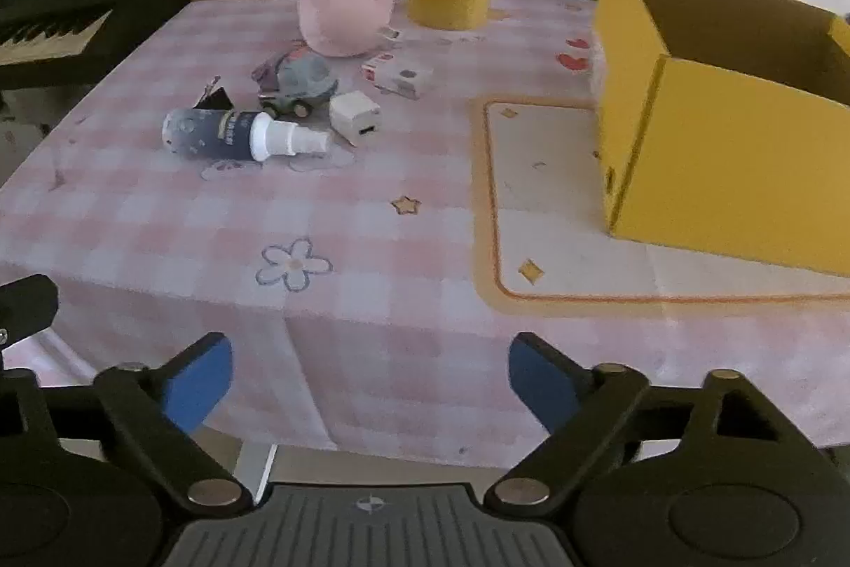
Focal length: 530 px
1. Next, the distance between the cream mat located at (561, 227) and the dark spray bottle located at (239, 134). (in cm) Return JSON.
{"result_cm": 20.8}
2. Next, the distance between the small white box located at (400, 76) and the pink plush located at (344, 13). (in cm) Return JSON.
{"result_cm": 7.4}
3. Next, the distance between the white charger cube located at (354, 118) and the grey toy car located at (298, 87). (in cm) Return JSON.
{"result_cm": 5.0}
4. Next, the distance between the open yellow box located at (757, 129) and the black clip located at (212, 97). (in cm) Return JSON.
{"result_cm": 36.4}
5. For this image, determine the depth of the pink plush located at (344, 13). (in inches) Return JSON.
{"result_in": 16.1}
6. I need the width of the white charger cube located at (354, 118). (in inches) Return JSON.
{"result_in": 1.4}
